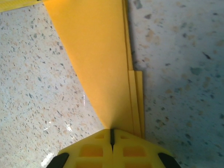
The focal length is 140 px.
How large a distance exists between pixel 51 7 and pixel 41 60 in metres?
0.044

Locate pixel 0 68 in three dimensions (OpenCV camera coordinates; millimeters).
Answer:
(-121, -17, 153)

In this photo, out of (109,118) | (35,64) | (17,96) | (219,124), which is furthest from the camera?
(17,96)

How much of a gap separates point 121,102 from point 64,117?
0.060m

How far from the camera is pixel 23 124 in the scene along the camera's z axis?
6.28 inches

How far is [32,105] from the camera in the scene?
139mm

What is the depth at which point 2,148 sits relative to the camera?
0.709ft

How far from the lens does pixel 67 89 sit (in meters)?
0.107

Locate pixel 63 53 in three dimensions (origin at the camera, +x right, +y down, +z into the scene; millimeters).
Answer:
(-34, -21, 99)

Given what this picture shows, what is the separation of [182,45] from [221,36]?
0.014 metres

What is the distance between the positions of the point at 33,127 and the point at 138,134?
0.120 meters

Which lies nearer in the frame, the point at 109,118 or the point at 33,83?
the point at 109,118

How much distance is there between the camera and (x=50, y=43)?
10.4 centimetres

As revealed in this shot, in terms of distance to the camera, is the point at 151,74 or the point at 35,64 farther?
the point at 35,64

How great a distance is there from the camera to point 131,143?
71 millimetres

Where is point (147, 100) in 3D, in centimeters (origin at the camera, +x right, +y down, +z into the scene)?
(1.9, 0.9, 7.7)

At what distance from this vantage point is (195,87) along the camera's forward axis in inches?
2.50

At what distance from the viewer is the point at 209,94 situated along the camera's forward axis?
0.061 metres

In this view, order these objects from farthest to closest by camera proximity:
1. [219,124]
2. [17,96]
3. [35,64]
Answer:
1. [17,96]
2. [35,64]
3. [219,124]

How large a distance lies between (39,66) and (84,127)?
0.205 feet

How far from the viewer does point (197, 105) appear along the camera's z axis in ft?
0.213

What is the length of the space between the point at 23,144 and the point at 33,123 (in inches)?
2.01

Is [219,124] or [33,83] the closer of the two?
[219,124]
